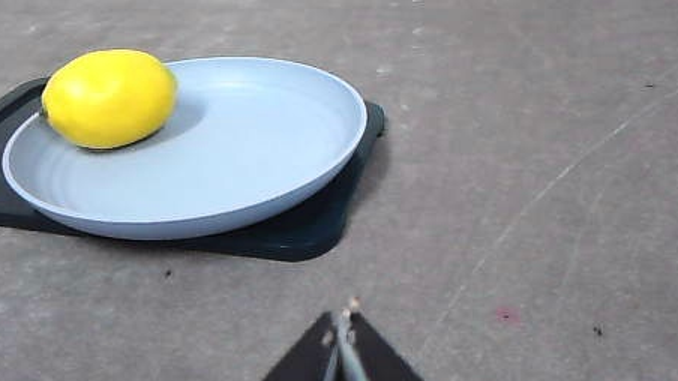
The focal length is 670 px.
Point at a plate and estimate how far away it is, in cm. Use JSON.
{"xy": [260, 132], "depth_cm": 41.9}
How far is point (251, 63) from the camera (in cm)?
46.1
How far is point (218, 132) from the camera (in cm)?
42.3
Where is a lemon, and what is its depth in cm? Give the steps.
Pixel: (107, 99)
Opposite edges: (109, 50), (109, 147)
Span in the image = 147 - 50 = 97 px
True span: about 5.7 cm
Depth = focal length * true span / span in the image = 670 * 5.7 / 97 = 39.4 cm
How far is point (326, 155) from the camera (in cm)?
38.1
